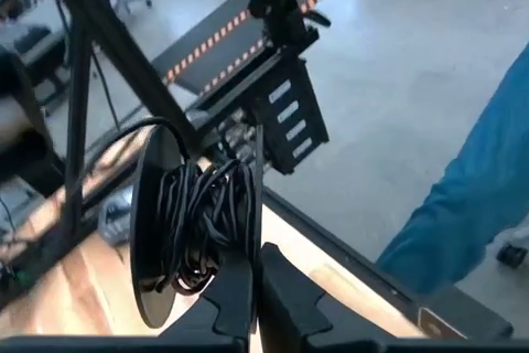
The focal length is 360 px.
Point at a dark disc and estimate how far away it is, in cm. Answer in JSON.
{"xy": [160, 159], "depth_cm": 13.4}
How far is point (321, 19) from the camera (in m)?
0.578
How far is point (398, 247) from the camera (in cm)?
63.0
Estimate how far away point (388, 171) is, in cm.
123.5
